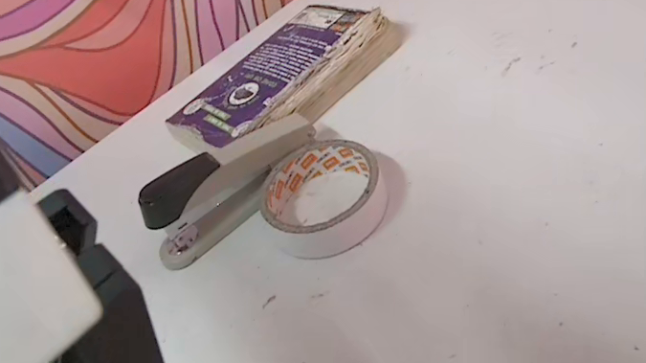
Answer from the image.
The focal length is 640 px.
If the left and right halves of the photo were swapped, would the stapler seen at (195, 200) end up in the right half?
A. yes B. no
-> A.
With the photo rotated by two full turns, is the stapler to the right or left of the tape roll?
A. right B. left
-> B.
